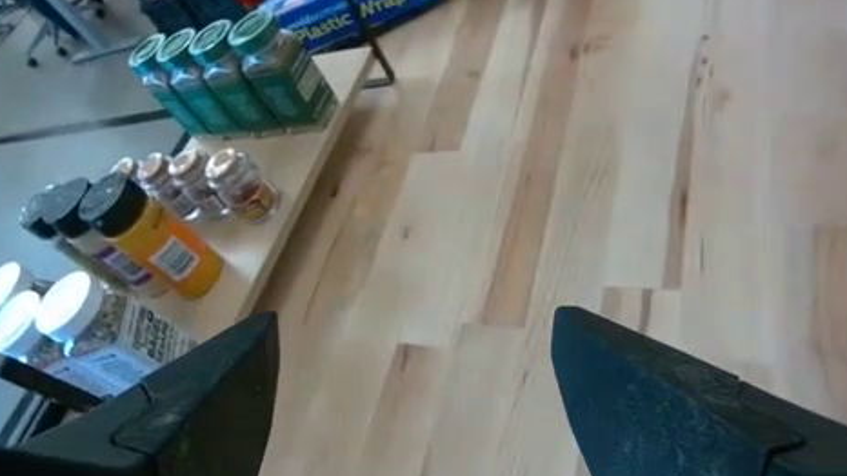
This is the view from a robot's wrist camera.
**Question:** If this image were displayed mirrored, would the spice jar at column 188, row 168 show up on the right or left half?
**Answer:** right

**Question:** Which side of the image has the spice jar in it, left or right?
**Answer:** left

